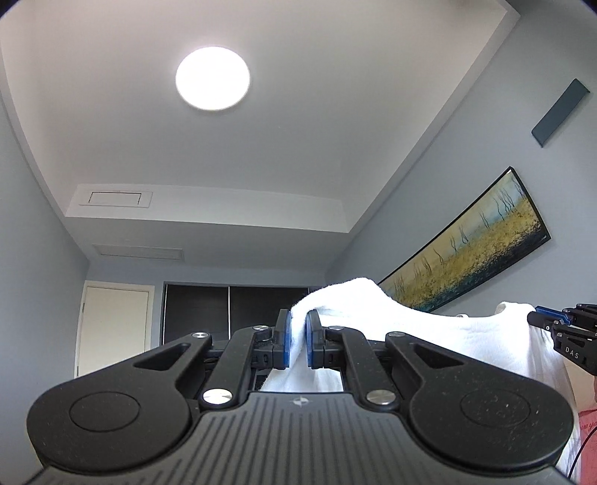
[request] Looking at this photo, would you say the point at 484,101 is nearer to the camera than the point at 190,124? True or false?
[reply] True.
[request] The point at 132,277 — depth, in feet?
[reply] 8.4 feet.
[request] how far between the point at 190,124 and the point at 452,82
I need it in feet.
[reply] 5.4 feet.
